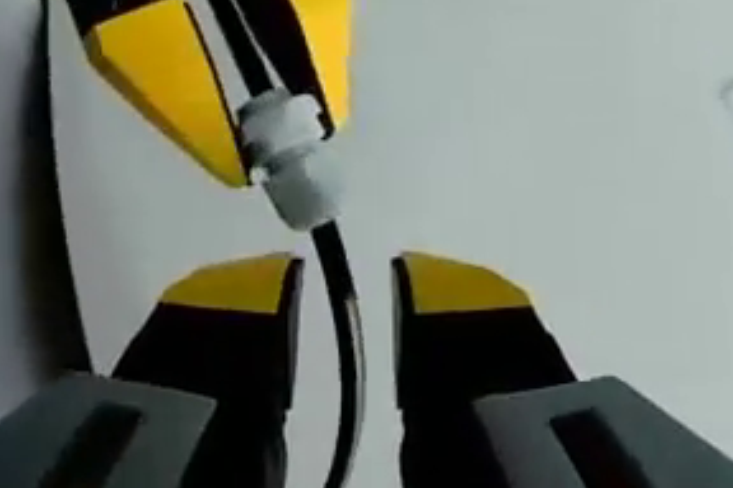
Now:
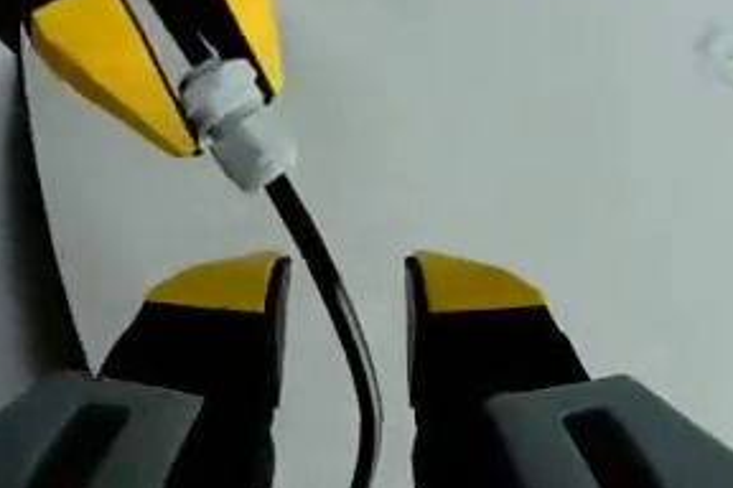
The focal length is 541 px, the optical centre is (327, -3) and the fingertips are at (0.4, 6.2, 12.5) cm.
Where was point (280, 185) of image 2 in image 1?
[327, 228]
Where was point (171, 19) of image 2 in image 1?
[238, 41]
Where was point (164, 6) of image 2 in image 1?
[231, 25]
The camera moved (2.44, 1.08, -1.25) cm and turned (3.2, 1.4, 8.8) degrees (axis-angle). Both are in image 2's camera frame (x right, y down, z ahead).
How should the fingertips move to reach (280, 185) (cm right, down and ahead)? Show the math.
In image 1: (327, 228)
Lens distortion: large, but it mostly cancels out here
Corrected for the turn = (327, 228) rotated by (-3.2, -1.4, -8.8) degrees = (352, 263)
Disparity in y = 263 - 185 = 78 px
Pixels from centre = 263 - (-3) = 266 px
Depth = (focal length · move down - pixels from centre · move ahead) / disparity = (541 · 1.08 - 266 · (-1.25)) / 78 = (584.28 - (-332.5)) / 78 = 916.78 / 78 = 11.8 cm
Right of the camera ≈ -1.0 cm
Down from the camera ≈ 4.3 cm
Offset = (right, down, depth) - fingertips = (-1.0, 4.3, 11.8) - (0.4, 6.2, 12.5) = (-1.4, -1.9, -0.7) cm
Is that point where the fingertips would close? no
